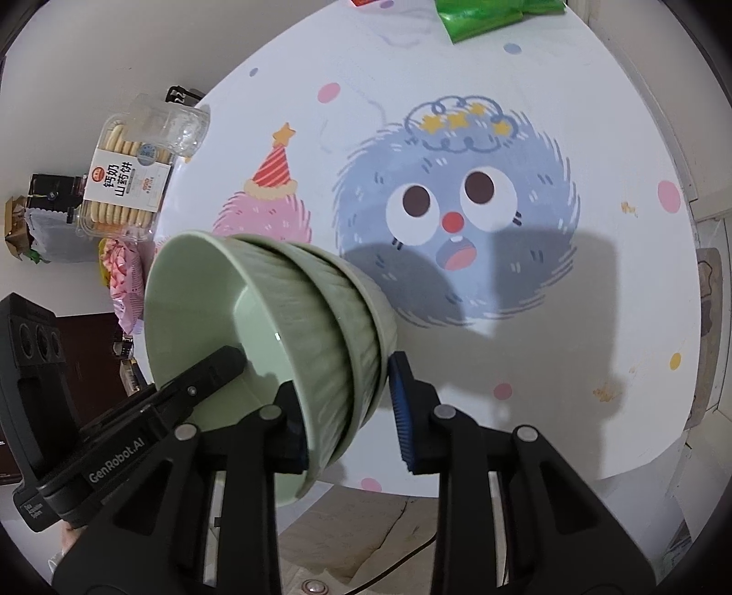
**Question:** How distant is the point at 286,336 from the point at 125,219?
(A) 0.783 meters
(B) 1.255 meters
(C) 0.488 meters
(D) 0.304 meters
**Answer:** C

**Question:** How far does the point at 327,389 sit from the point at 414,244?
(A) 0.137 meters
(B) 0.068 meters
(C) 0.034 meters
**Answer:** A

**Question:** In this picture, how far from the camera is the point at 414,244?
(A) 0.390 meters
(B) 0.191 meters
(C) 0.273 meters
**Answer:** B

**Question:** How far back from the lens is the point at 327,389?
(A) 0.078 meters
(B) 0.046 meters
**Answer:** A

